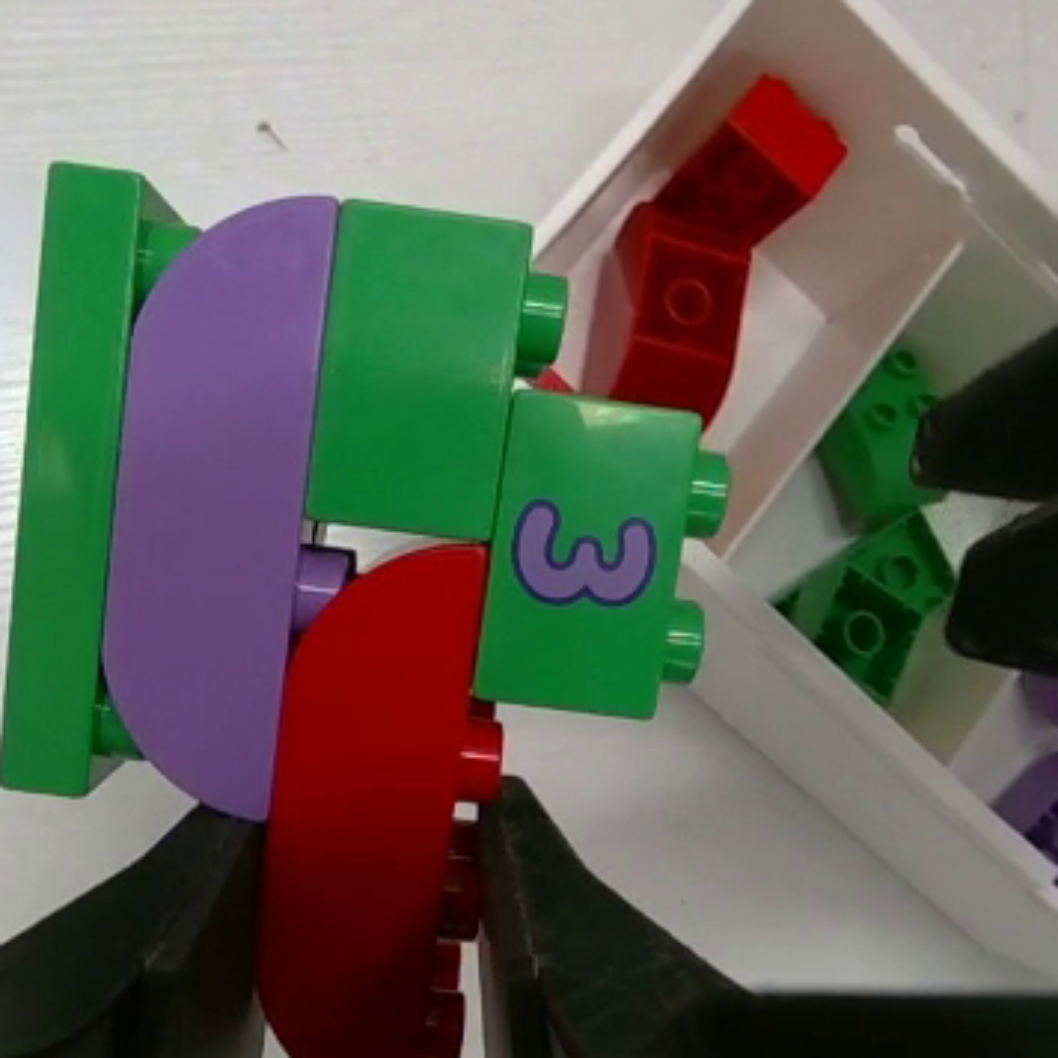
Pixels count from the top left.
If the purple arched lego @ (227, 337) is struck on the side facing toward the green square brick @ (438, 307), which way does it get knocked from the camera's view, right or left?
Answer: Left
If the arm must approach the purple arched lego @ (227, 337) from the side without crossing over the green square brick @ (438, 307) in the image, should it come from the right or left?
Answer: Left
